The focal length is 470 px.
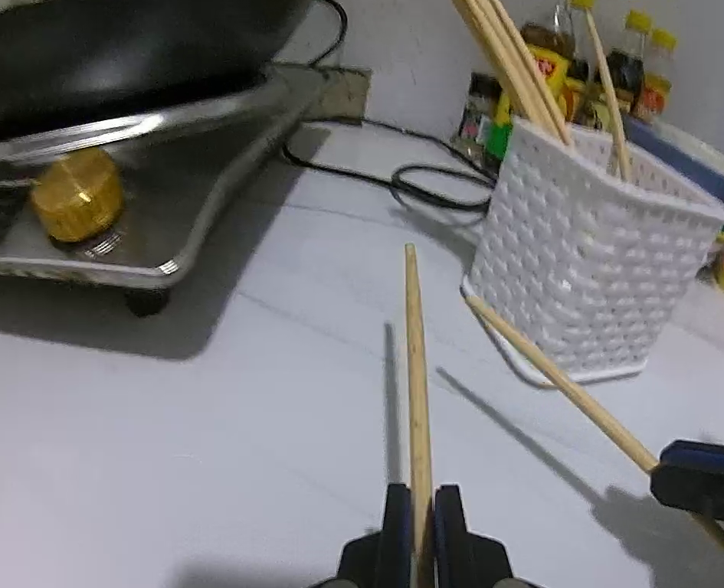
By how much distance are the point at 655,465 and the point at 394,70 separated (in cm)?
55.3

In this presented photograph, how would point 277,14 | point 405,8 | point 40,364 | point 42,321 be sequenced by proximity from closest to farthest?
point 40,364
point 42,321
point 277,14
point 405,8

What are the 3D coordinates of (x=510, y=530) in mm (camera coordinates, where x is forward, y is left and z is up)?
(161, -58, -92)

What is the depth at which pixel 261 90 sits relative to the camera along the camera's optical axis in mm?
314

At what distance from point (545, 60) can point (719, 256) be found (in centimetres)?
27.8

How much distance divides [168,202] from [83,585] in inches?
6.13

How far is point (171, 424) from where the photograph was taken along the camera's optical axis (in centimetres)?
18.7

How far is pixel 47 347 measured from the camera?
0.701 ft

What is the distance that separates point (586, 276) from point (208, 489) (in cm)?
18.2

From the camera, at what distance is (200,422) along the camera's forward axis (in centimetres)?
19.0

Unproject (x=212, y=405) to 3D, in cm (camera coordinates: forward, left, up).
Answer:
(19.8, 6.7, -4.7)

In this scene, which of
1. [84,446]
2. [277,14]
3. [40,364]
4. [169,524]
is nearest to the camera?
[169,524]

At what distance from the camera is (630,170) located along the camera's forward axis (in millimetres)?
258

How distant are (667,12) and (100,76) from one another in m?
0.648

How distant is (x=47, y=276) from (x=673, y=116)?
0.720 metres

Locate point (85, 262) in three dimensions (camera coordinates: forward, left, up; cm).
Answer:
(17.0, 11.4, 1.8)

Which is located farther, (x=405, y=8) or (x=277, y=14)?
(x=405, y=8)

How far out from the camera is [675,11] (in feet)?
1.473

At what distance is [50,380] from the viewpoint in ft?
0.644

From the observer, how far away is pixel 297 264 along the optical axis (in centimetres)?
29.8

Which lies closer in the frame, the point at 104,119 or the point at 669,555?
the point at 669,555

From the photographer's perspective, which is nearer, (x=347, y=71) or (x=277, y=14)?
(x=277, y=14)

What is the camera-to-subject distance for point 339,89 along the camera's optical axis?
568 mm
